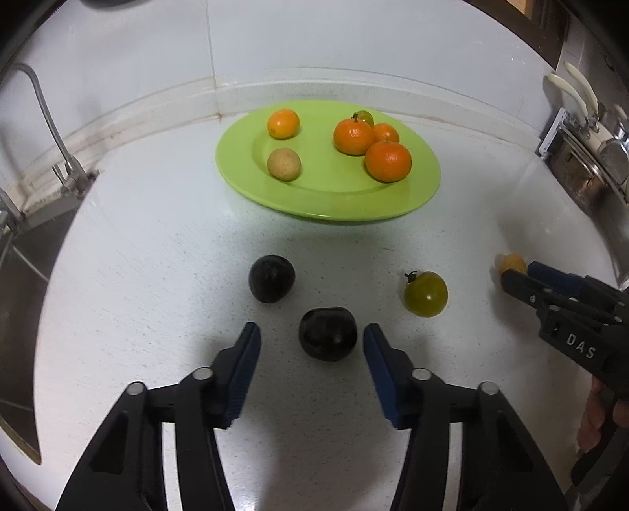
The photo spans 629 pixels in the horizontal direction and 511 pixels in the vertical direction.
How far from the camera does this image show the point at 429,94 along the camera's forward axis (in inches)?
10.97

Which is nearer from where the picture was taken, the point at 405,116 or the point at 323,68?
the point at 323,68

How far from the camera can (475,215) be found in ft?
0.641

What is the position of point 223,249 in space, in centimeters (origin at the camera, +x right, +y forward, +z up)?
(-6.1, 16.0, 1.2)

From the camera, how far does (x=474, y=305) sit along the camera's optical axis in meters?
0.146

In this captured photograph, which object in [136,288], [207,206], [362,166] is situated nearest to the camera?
[136,288]

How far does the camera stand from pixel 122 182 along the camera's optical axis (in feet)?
0.666

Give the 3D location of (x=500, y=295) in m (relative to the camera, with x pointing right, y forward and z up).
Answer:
(0.152, 0.150, -0.023)

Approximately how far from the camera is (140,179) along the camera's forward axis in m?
0.203

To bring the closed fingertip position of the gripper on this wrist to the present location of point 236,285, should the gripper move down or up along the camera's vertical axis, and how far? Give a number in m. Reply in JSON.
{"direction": "up", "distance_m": 0.023}

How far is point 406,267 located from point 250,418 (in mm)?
137

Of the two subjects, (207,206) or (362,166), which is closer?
(207,206)

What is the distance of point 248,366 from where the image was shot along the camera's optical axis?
0.091 meters

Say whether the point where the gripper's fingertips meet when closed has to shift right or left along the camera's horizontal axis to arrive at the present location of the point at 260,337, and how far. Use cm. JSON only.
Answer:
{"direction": "left", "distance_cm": 2.5}

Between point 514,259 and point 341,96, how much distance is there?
0.297 m

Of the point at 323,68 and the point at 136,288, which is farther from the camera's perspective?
the point at 323,68

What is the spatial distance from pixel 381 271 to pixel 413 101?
1.026ft

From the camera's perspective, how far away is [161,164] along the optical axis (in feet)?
0.711

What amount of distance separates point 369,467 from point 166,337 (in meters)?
0.140

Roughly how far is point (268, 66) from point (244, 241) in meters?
0.260

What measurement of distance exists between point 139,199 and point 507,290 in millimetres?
331

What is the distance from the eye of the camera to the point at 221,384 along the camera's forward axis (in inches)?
2.77

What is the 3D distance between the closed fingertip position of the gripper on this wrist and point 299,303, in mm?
19

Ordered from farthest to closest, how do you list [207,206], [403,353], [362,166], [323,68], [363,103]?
[363,103] > [323,68] > [362,166] > [207,206] > [403,353]

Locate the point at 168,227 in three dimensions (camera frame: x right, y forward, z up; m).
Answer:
(-0.116, 0.169, 0.032)

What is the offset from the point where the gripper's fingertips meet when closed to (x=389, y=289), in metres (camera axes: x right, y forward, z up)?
(0.050, 0.019, 0.020)

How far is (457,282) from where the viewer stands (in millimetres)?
155
